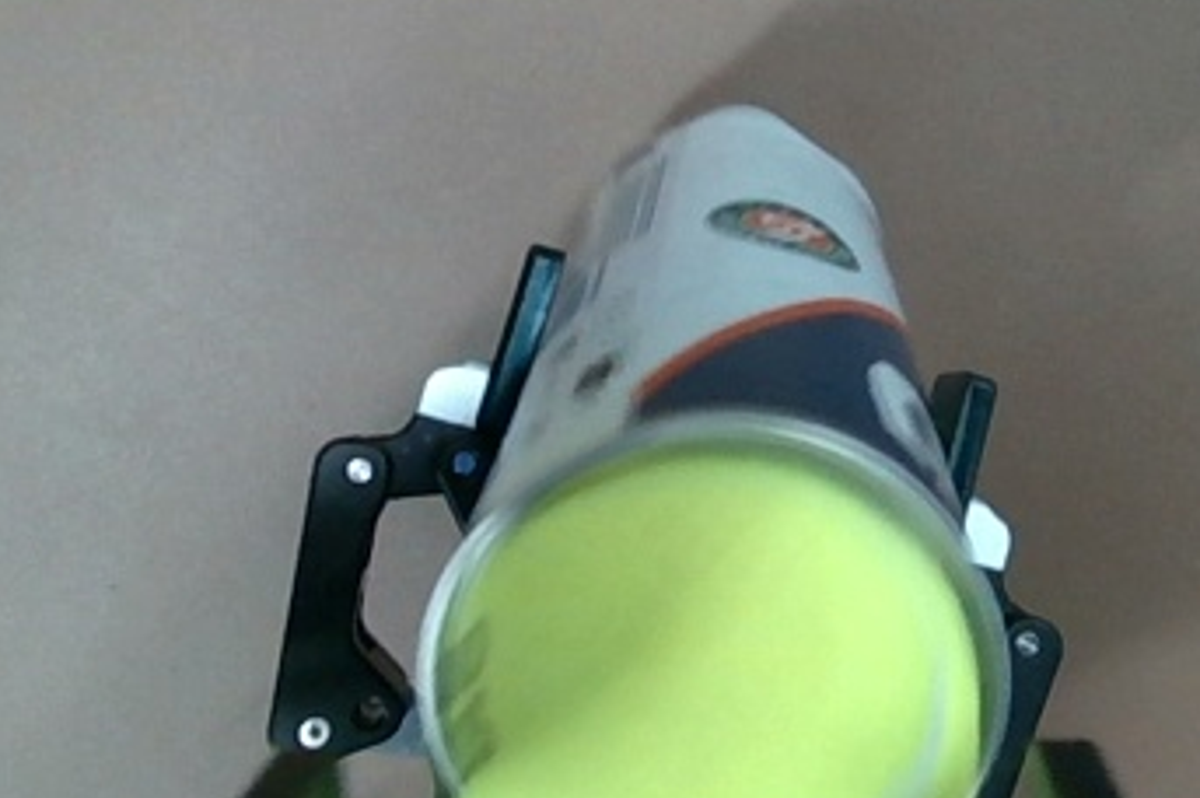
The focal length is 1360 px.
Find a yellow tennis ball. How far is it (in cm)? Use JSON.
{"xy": [704, 666], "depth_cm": 14.4}
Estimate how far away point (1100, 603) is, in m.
0.412
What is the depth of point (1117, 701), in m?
0.425
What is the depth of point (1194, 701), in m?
0.424
